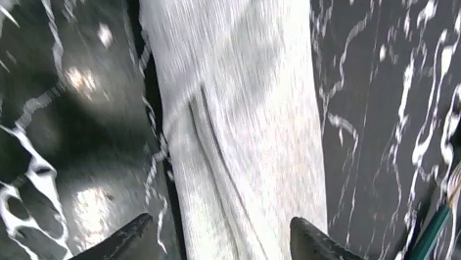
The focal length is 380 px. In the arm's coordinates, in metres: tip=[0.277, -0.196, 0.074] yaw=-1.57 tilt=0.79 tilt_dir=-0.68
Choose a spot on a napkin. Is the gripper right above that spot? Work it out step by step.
Napkin: pixel (239, 131)
Where the gripper would land: (161, 182)
Gap right in the picture ≈ 0.031 m
Gap up in the picture ≈ 0.028 m
Picture right, in the arm's axes = (cos(yaw), sin(yaw)) = (cos(-1.57), sin(-1.57)) = (0.001, -1.000)
Picture up, in the arm's axes = (-sin(yaw), cos(yaw)) = (1.000, 0.001)
Move = gap right · picture right + gap up · picture up = 0.031 · (0.001, -1.000) + 0.028 · (1.000, 0.001) = (0.028, -0.031) m
New position = tip + move = (0.277, -0.196) + (0.028, -0.031) = (0.305, -0.227) m
Length of the move = √(0.028² + (-0.031)²) = 0.042 m
Lined up (within 0.02 m)? 0.042 ≥ 0.02, so no
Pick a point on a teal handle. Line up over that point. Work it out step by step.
Teal handle: pixel (428, 238)
Where the gripper would land: (161, 182)
Gap right in the picture ≈ 0.253 m
Gap up in the picture ≈ -0.091 m
Picture right, in the arm's axes = (cos(yaw), sin(yaw)) = (cos(-1.57), sin(-1.57)) = (0.001, -1.000)
Picture up, in the arm's axes = (-sin(yaw), cos(yaw)) = (1.000, 0.001)
Move = gap right · picture right + gap up · picture up = 0.253 · (0.001, -1.000) + (-0.091) · (1.000, 0.001) = (-0.091, -0.253) m
New position = tip + move = (0.277, -0.196) + (-0.091, -0.253) = (0.186, -0.449) m
Length of the move = √((-0.091)² + (-0.253)²) = 0.269 m
Already lined up (within 0.02 m)? 0.269 ≥ 0.02, so no
